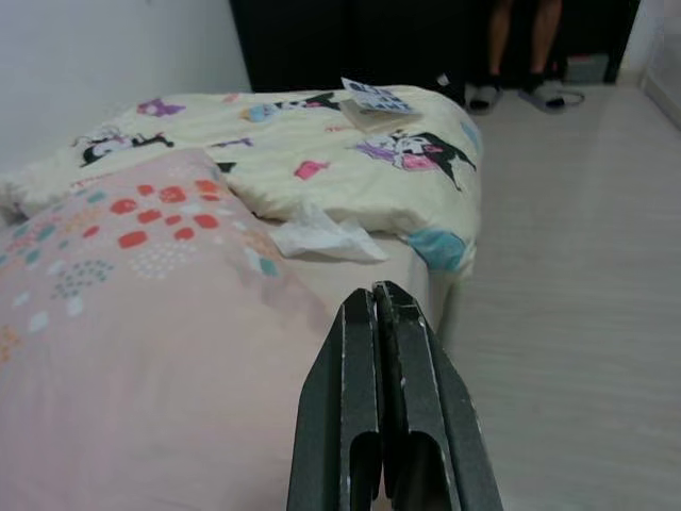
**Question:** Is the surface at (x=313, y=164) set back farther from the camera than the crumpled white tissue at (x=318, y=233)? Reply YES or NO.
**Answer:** YES.

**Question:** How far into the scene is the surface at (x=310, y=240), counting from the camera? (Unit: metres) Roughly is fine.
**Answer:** 0.68 metres from the camera.

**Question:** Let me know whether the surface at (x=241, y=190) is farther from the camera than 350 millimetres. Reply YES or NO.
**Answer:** YES.

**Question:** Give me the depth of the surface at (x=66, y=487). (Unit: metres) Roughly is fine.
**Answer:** 0.33 metres or so.

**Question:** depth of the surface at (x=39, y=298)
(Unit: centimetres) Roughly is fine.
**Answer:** 46 centimetres from the camera.

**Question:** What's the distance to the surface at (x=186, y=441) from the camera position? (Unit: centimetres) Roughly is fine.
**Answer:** Estimated at 34 centimetres.

